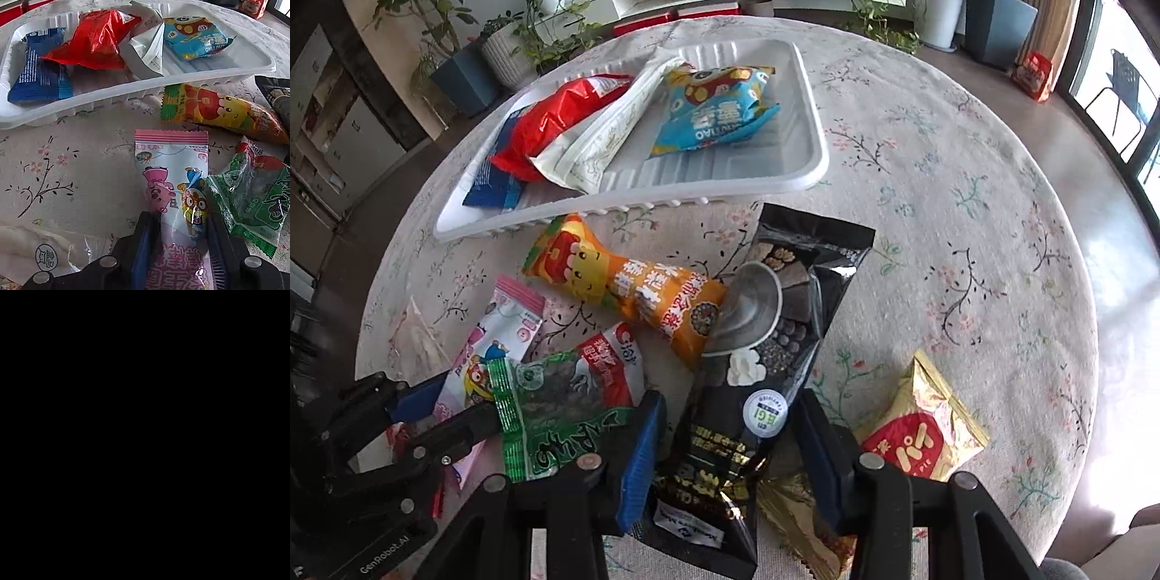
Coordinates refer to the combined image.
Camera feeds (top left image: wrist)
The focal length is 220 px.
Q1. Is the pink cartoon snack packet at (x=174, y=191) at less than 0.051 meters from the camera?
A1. No.

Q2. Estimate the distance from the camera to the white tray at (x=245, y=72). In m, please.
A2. Approx. 0.191 meters.

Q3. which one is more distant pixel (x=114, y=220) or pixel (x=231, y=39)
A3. Pixel (x=231, y=39).

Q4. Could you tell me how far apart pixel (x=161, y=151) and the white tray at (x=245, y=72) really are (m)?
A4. Approx. 0.126 meters.

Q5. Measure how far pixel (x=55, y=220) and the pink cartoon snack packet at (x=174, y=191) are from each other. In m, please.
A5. Approx. 0.078 meters.

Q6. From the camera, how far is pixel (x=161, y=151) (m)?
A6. Approx. 0.134 meters.

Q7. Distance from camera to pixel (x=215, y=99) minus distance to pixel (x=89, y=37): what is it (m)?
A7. Approx. -0.027 meters.

